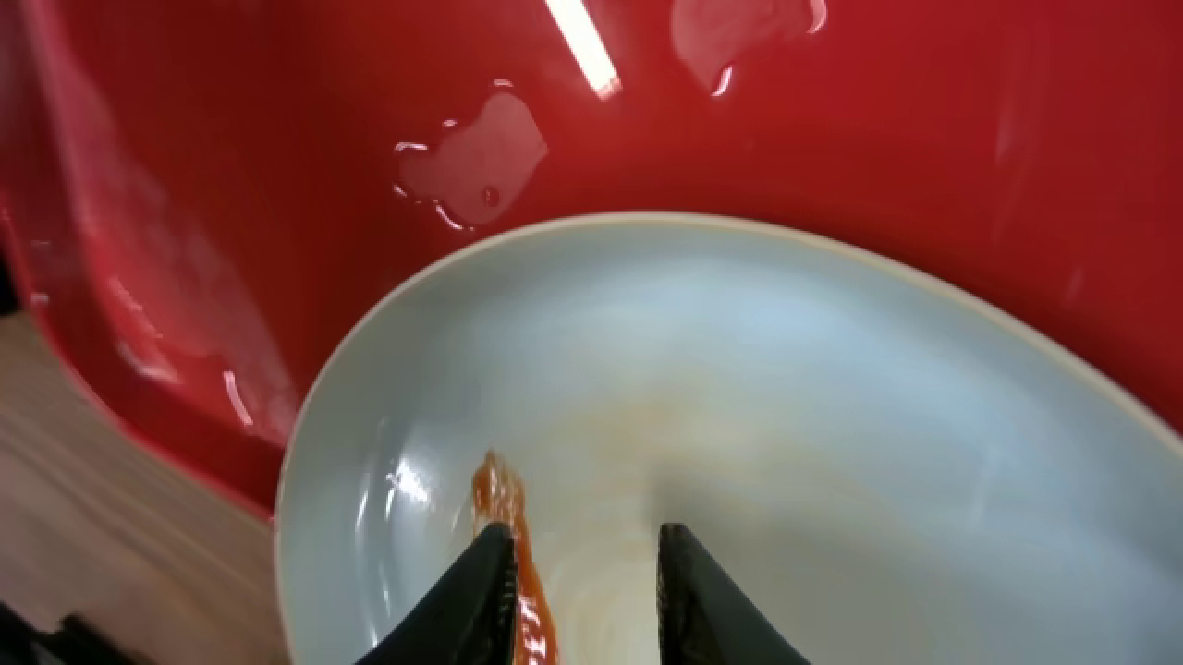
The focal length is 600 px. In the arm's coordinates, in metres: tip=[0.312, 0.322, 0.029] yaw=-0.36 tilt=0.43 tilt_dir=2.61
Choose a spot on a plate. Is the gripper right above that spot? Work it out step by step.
Plate: pixel (725, 377)
Going straight down, the gripper lands at: (649, 453)
Gap right in the image ~ 0.013 m
Gap up in the image ~ 0.019 m
Image right, in the arm's axes = (cos(yaw), sin(yaw)) = (cos(-0.36), sin(-0.36)) = (0.936, -0.352)
Image up, in the arm's axes = (-sin(yaw), cos(yaw)) = (0.352, 0.936)
Move = gap right * image right + gap up * image up = 0.013 * (0.936, -0.352) + 0.019 * (0.352, 0.936) = (0.019, 0.013) m
Target = tip + move = (0.312, 0.322) + (0.019, 0.013) = (0.331, 0.335) m
Length of the move = sqrt(0.019**2 + 0.013**2) = 0.023 m
Lined up (within 0.02 m)? 0.023 >= 0.02, so no
